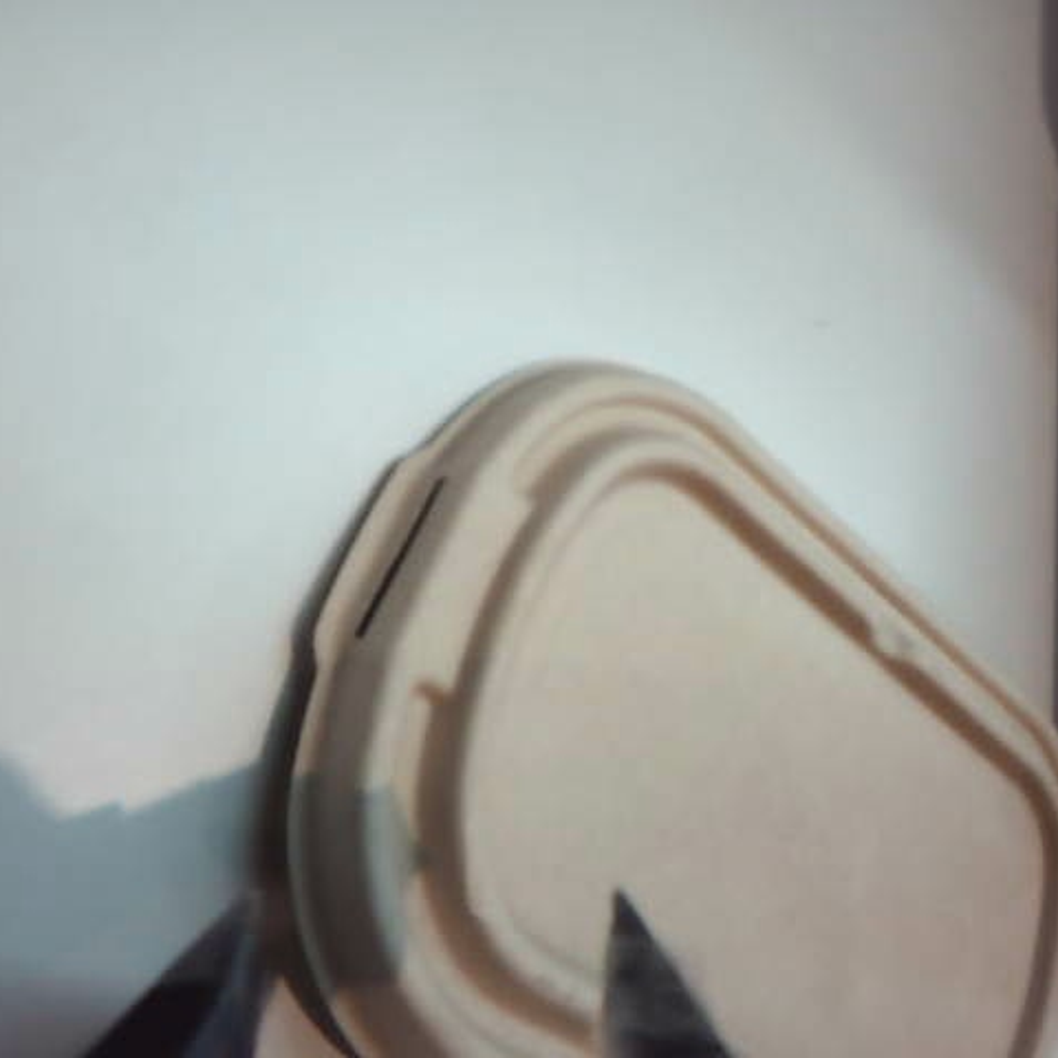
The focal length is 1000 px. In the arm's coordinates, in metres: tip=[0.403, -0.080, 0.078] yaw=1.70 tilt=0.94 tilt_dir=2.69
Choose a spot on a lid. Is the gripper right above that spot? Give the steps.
Lid: at (688, 750)
Spot straight below the gripper: (266, 888)
Gap right in the image ~ 0.068 m
Gap up in the image ~ 0.018 m
Image right, in the arm's axes = (cos(yaw), sin(yaw)) = (cos(1.70), sin(1.70)) = (-0.129, 0.992)
Image up, in the arm's axes = (-sin(yaw), cos(yaw)) = (-0.992, -0.129)
Move = gap right * image right + gap up * image up = 0.068 * (-0.129, 0.992) + 0.018 * (-0.992, -0.129) = (-0.027, 0.065) m
Goal = tip + move = (0.403, -0.080) + (-0.027, 0.065) = (0.376, -0.015) m
Length of the move = sqrt((-0.027)**2 + 0.065**2) = 0.070 m
Lined up (within 0.02 m)? 0.070 >= 0.02, so no
